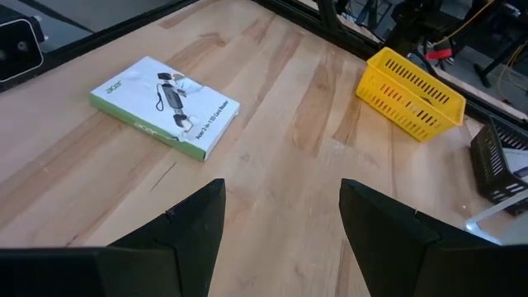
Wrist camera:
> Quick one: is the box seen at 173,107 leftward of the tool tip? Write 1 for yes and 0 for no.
1
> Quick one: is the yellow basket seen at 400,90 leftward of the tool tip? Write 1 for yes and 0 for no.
0
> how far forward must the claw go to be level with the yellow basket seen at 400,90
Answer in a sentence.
Along where the gripper points, the separation between its tips and the yellow basket seen at 400,90 is 28.3 centimeters.
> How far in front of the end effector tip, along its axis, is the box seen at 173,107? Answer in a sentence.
Only counting the approach direction, the box seen at 173,107 is forward of the fingertip plane by 15.2 centimeters.
